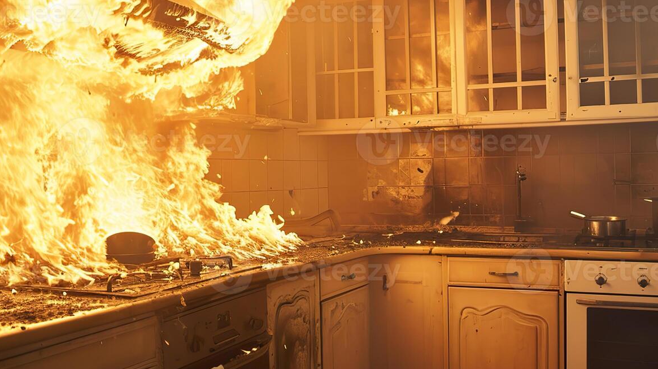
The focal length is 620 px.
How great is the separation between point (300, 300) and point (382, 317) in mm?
919

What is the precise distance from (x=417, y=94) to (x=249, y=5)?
122cm

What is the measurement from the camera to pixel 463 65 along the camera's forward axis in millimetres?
3736

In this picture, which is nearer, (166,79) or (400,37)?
(166,79)

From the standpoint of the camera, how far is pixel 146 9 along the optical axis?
84.4 inches

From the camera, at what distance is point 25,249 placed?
93.1 inches

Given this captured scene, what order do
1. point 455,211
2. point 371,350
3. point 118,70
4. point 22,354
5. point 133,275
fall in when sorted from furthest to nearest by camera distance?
point 455,211, point 371,350, point 118,70, point 133,275, point 22,354

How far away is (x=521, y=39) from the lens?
12.1ft

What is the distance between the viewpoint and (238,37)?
310 centimetres

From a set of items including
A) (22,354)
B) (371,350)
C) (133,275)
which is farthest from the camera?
(371,350)

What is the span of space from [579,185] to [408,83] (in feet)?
4.11

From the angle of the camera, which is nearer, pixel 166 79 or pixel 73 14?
pixel 73 14

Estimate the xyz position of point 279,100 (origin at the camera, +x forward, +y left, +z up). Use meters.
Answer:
(3.68, 0.29, 0.50)

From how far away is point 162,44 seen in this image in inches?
99.7

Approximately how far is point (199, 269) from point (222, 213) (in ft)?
3.64

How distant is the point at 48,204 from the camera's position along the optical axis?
2.48 metres

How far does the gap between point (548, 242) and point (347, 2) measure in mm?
2002

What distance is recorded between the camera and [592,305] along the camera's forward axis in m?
3.04

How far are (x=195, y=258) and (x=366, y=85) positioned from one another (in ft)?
6.29

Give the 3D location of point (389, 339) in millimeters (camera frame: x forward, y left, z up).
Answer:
(3428, -337, -852)

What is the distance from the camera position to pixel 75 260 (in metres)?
2.41

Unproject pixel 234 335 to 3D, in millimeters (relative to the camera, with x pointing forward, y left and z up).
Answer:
(2182, 329, -525)
